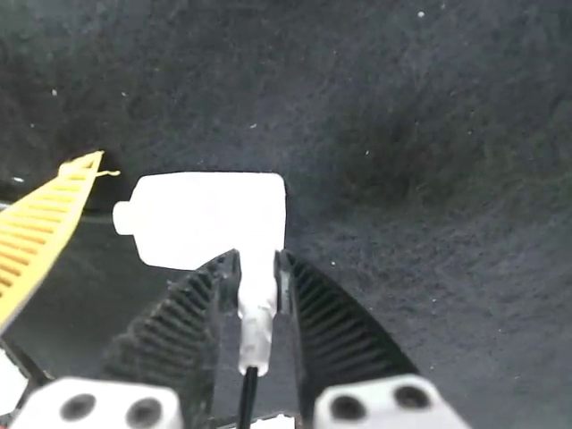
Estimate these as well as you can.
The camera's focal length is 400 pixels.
Measured from the camera, point (148,181) is 13.5 cm away.
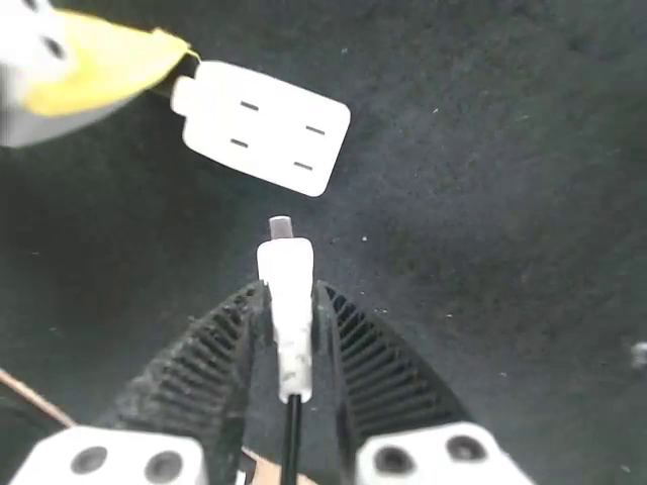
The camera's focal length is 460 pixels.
Measured from the camera, the white two-prong plug at pixel (285,274) is 12.7 cm away.
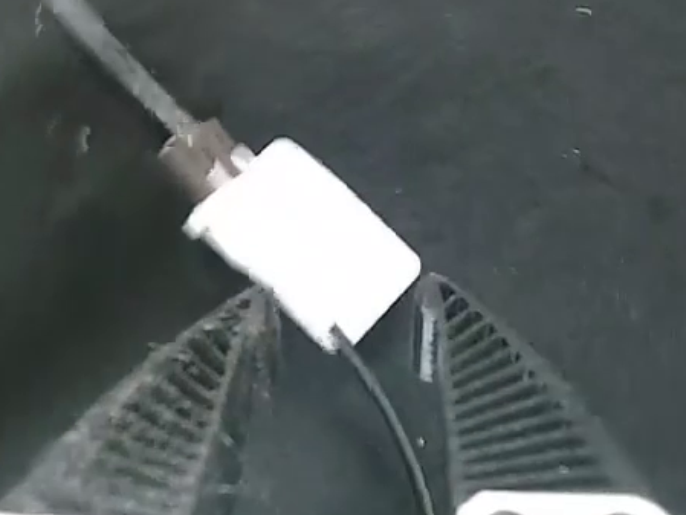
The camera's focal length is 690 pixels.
Measured from the camera, point (353,100) is 19.1 cm away.
